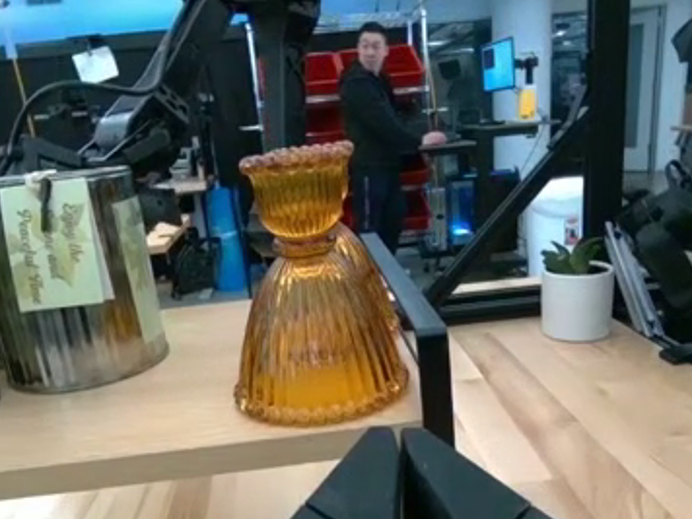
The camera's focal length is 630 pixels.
Lengthwise, the small potted plant comes in at around 109 mm.
The real width of the small potted plant is roughly 75 mm.
